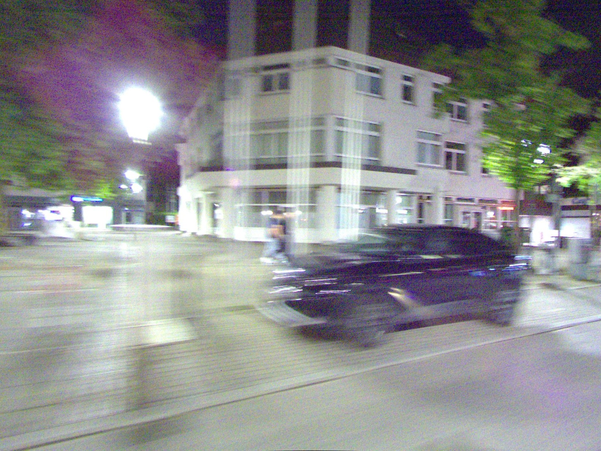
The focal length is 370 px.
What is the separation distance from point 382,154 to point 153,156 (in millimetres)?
14734

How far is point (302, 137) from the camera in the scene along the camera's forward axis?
691 cm

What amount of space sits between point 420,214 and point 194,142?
2006cm

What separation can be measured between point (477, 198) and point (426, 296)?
1097 inches

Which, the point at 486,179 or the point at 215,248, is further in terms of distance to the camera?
the point at 486,179

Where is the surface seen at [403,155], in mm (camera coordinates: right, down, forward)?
(6686, -4355, 23646)

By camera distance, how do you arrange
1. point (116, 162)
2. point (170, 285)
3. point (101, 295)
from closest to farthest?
point (101, 295), point (170, 285), point (116, 162)

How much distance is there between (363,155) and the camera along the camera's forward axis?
74.5 ft

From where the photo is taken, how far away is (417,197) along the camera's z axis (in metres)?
26.1

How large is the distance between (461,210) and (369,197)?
7973 millimetres

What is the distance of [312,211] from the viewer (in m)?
23.1

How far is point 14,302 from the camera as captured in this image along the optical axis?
6.66 m

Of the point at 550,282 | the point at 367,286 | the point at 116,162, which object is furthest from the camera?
the point at 116,162

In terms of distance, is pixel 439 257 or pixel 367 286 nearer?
pixel 367 286

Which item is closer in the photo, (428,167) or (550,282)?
(550,282)

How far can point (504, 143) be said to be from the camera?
9578 mm

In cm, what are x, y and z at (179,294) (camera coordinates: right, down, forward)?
(-245, 133, 760)

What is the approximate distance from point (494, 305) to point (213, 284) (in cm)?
605

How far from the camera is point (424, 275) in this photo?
16.1 ft

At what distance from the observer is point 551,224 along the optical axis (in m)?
10.0

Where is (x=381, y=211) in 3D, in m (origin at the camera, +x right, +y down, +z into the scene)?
(5.53, -0.95, 25.12)

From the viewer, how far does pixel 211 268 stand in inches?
448

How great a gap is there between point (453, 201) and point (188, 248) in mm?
19760
